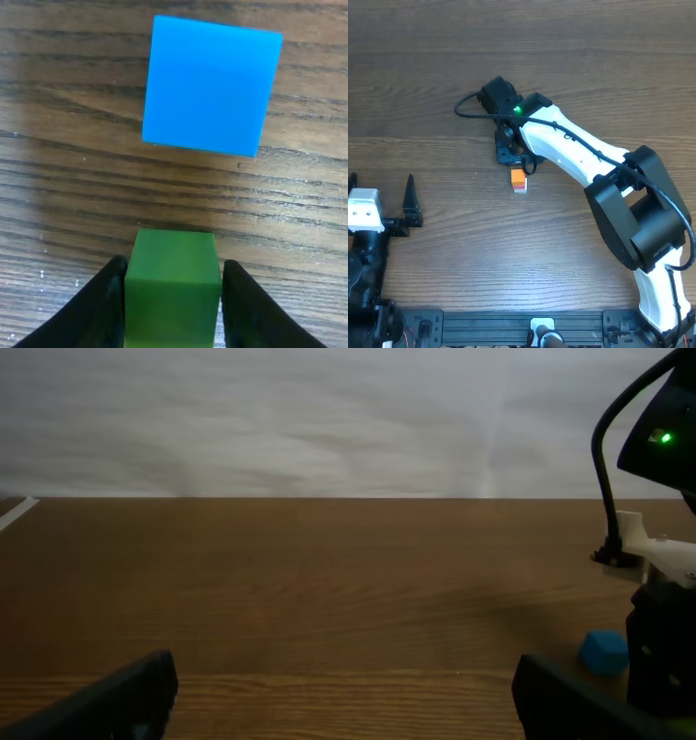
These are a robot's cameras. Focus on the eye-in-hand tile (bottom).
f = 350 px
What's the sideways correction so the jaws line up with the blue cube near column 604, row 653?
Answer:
215 millimeters right, approximately.
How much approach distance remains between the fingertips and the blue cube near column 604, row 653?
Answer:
Approximately 169 millimeters.
